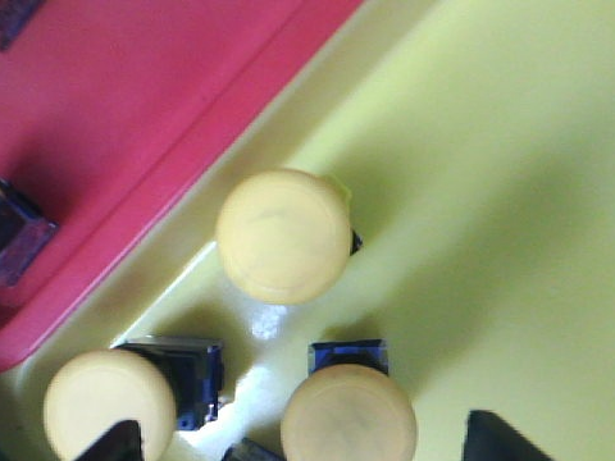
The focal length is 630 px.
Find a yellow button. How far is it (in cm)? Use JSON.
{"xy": [283, 224], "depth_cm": 17.4}
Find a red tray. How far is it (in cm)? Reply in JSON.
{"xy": [113, 101], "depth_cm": 25.2}
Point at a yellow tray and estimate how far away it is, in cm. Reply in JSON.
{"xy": [519, 146], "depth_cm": 24.1}
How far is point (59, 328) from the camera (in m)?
0.229
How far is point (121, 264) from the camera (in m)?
0.227
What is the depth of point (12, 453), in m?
0.232
